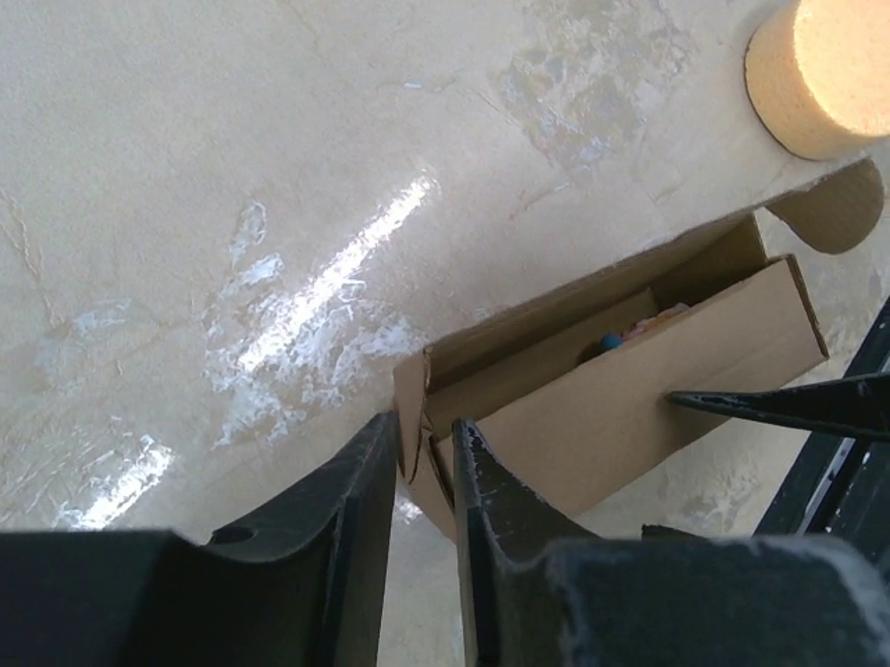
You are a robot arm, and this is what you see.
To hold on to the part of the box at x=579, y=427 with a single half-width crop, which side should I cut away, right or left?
Left
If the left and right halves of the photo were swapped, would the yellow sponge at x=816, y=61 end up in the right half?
No
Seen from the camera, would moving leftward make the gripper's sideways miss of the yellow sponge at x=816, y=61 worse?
Yes
